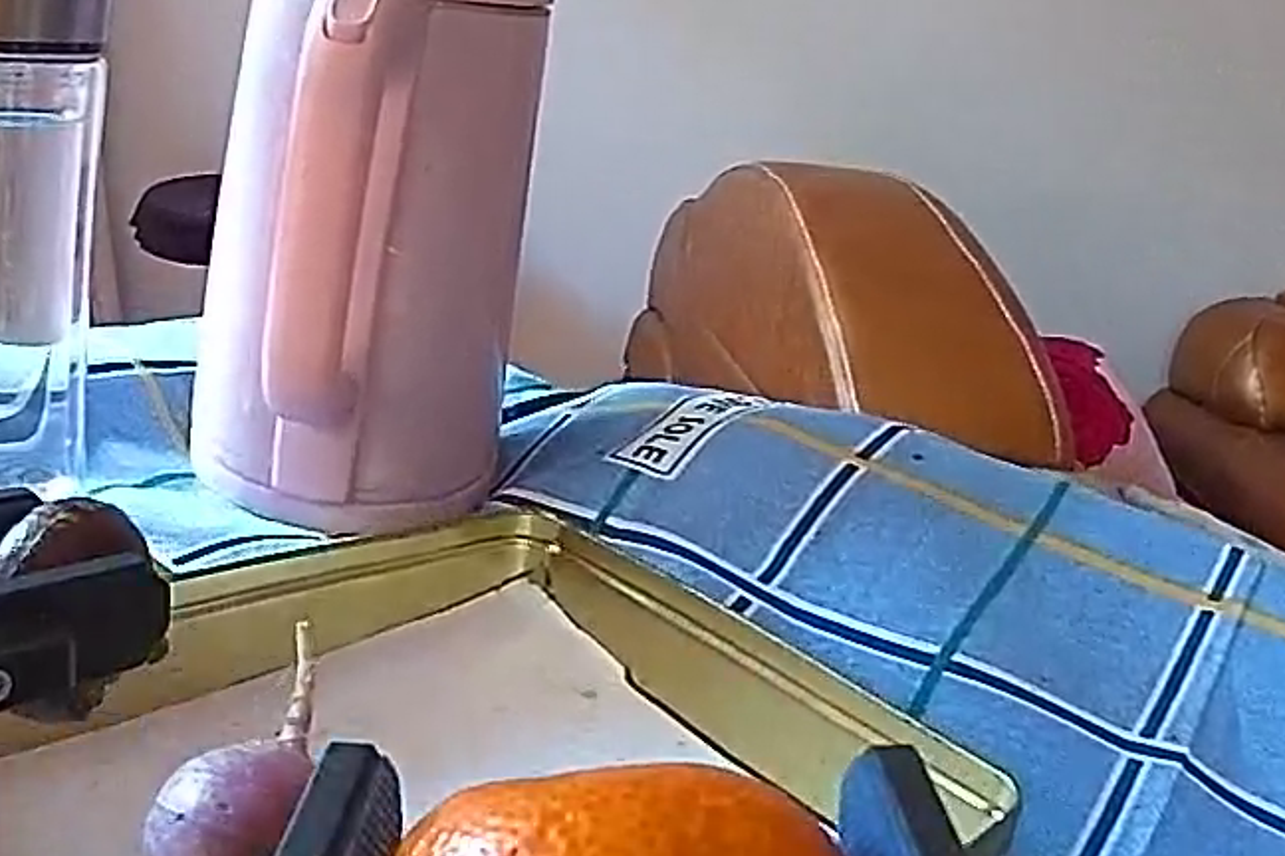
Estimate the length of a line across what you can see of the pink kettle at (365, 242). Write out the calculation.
Actual size ≈ 12.5 cm
Edge pixels: (215, 225), (518, 261)
Apparent size = sqrt((518 - 215)^2 + (261 - 225)^2) = 305 px
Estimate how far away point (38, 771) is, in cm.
29.1
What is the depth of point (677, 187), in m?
2.504
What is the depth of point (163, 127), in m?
2.451
